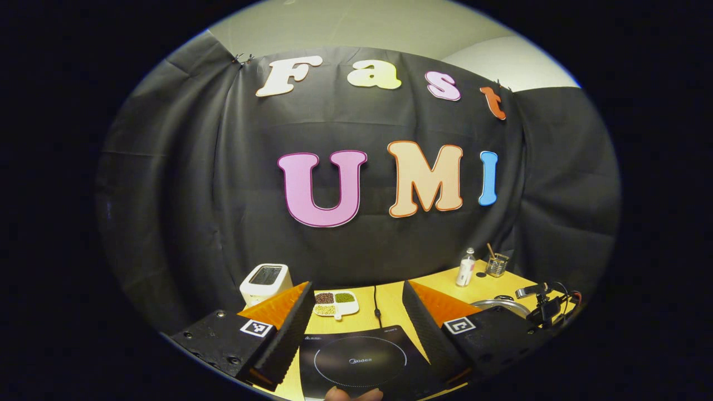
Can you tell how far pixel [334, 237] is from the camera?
0.596 metres, roughly.
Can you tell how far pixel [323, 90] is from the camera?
0.542 metres, roughly.
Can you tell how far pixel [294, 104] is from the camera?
0.534 metres, roughly.
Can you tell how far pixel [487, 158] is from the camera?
0.632 metres, roughly.
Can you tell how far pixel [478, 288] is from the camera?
0.506 metres, roughly.
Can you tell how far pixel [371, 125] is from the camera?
0.562 metres, roughly.
